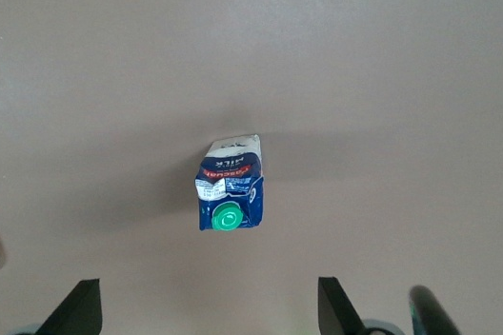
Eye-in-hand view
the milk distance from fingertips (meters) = 0.23
